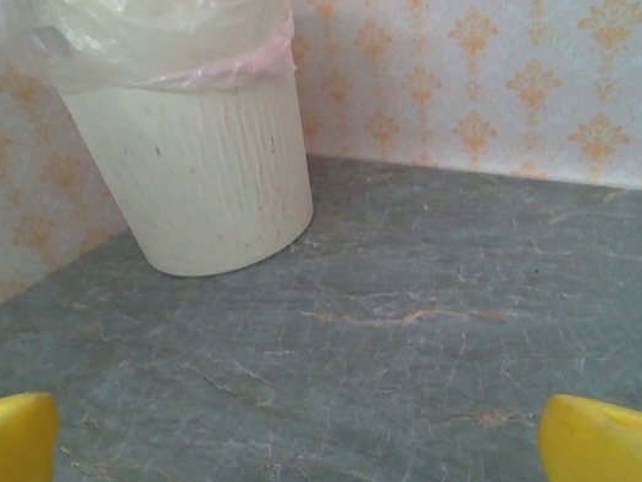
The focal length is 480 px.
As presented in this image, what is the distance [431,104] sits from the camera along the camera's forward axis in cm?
65.1

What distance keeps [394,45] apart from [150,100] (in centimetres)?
36.8

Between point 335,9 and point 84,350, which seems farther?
point 335,9

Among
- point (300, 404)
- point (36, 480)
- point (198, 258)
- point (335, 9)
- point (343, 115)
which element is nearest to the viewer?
point (36, 480)

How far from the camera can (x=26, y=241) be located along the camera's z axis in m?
0.633

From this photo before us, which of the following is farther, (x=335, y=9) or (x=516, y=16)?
(x=335, y=9)

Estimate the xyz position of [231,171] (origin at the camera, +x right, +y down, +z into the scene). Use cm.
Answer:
(-8.7, -6.8, 45.9)

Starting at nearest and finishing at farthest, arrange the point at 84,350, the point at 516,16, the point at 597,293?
1. the point at 597,293
2. the point at 84,350
3. the point at 516,16

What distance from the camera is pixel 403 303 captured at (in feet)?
1.386

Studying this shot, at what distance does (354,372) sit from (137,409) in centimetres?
17.4

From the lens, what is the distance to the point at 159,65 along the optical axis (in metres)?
0.386

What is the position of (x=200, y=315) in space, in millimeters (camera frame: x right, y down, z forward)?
(-118, 73, 461)

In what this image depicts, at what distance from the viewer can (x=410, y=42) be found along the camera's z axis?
24.65 inches

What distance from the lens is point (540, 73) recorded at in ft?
1.813

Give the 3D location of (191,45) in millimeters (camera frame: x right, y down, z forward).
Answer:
(-107, -160, 384)

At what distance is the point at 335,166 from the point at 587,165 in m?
0.326

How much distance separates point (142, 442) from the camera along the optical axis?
34.3 centimetres

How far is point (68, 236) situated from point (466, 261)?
553mm

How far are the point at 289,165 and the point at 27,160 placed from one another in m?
0.374

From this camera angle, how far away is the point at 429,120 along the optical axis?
66.4cm

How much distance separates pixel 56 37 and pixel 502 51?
471 mm

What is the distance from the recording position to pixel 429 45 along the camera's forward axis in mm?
613

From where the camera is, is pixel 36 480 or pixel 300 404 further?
pixel 300 404
